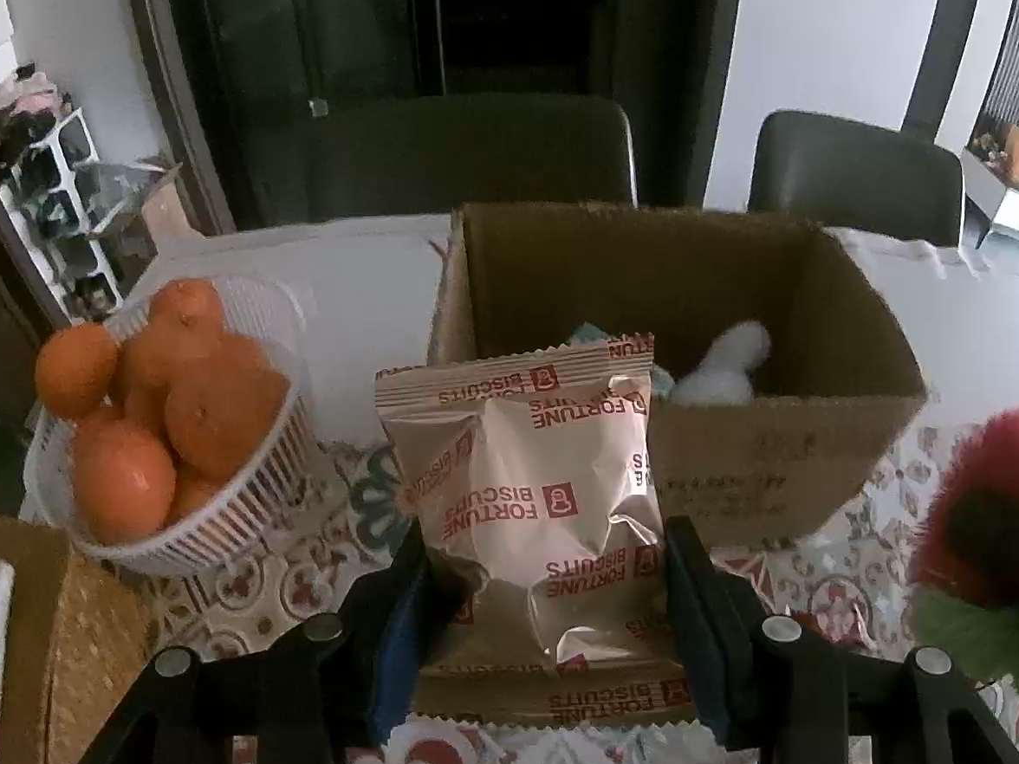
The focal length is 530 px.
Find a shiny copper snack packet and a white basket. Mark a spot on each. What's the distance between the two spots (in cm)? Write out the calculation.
Shiny copper snack packet: pixel (521, 456), depth ≈ 10.4 cm
White basket: pixel (227, 526), depth ≈ 27.8 cm
Difference in the image plane ≈ 20.5 cm
Depth difference = 27.8 − 10.4 = 17.4 cm
Total distance = √(difference in the image plane² + depth difference²) = √(20.5² + 17.4²) = 26.9 cm
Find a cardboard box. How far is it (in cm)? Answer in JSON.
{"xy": [771, 468], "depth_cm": 23.9}
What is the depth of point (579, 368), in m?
0.12
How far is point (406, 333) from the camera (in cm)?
43.7
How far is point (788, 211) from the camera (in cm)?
58.6
